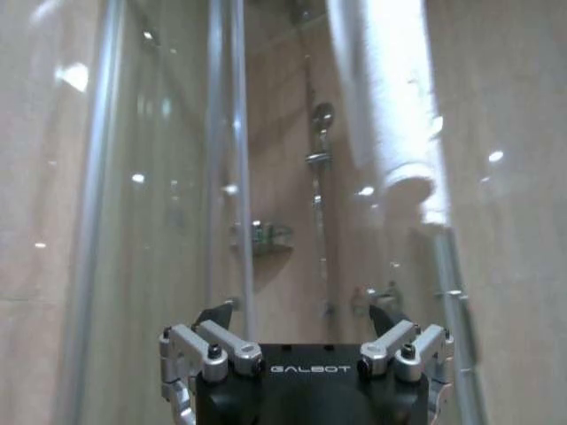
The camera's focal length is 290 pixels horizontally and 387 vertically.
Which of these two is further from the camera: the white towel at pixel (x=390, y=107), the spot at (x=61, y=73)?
The spot at (x=61, y=73).
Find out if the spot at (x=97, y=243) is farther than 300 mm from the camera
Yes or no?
Yes.
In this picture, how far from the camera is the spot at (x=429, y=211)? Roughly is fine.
487 mm.
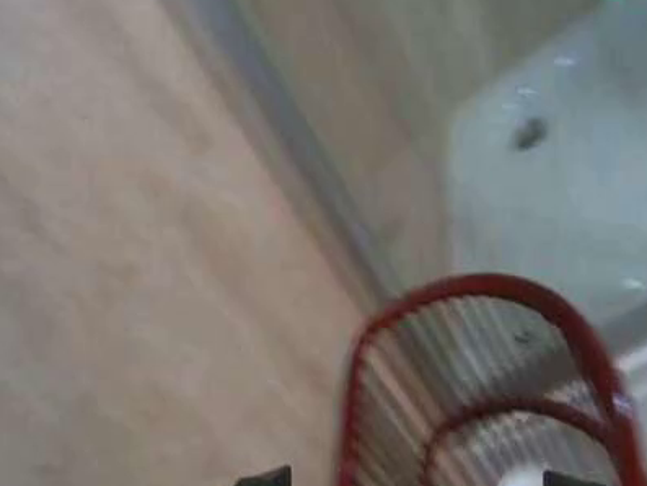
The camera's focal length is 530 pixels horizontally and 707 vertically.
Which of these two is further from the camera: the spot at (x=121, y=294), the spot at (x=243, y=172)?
The spot at (x=243, y=172).
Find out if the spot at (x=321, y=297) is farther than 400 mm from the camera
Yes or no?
Yes.
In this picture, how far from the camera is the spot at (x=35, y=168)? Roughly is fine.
372 mm.
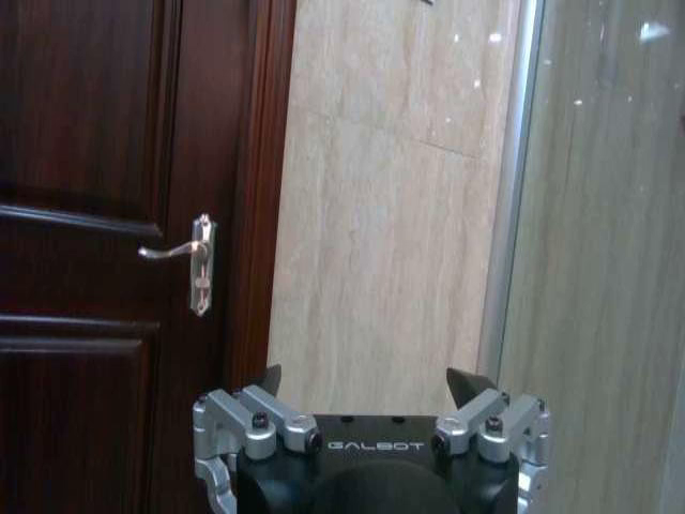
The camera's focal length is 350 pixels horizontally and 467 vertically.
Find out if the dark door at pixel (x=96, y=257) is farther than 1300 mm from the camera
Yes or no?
No.
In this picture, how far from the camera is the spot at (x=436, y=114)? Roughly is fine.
750 mm.
